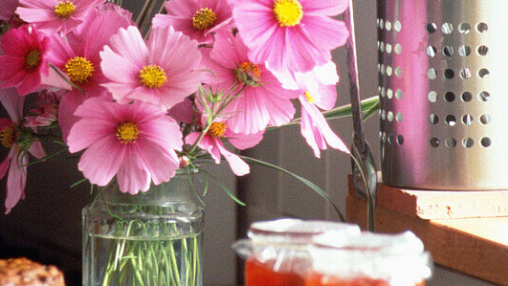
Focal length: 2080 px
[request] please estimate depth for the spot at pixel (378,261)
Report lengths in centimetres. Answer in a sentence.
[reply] I'd say 121cm.
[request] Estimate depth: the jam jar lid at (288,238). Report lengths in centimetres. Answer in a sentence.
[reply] It's 125cm away.
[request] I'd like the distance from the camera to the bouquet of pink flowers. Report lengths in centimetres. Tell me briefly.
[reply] Roughly 137cm from the viewpoint.
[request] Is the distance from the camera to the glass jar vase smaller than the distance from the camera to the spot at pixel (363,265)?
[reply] no
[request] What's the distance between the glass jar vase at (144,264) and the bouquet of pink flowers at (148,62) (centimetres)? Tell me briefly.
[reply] Roughly 16cm in a straight line.
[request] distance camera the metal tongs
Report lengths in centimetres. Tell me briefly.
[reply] 150cm.
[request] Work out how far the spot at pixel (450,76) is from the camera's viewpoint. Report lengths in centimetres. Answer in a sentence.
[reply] It's roughly 146cm from the lens.
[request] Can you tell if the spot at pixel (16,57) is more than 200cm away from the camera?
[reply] no
